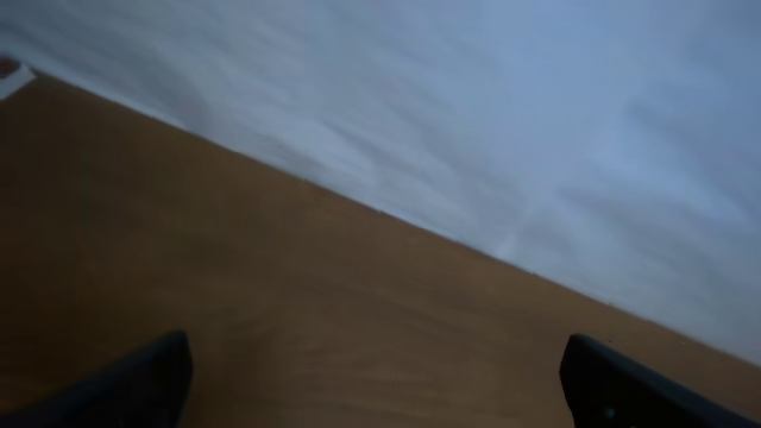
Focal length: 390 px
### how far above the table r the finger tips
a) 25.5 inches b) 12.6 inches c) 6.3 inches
b)

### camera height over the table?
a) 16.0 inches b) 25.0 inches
a)

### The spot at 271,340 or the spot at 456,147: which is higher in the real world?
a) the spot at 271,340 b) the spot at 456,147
b)

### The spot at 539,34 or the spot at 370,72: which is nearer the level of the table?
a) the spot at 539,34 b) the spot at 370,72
b)

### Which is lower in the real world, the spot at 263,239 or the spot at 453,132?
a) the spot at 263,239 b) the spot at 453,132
a)

